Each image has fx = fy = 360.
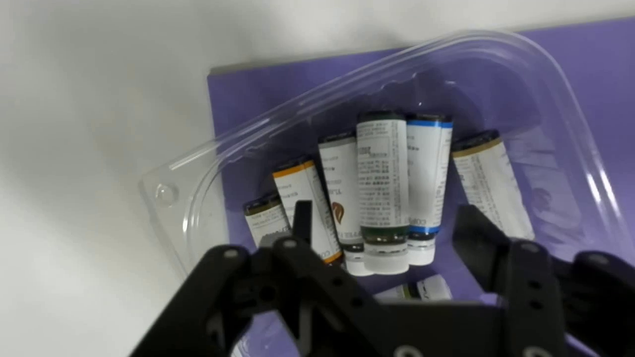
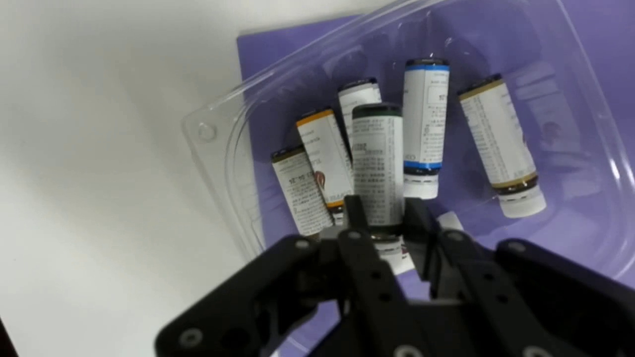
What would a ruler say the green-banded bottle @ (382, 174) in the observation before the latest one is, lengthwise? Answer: Around 8.5 centimeters.
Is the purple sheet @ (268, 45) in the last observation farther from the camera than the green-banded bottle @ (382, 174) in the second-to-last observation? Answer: Yes.
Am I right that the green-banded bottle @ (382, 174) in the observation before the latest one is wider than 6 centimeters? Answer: No.
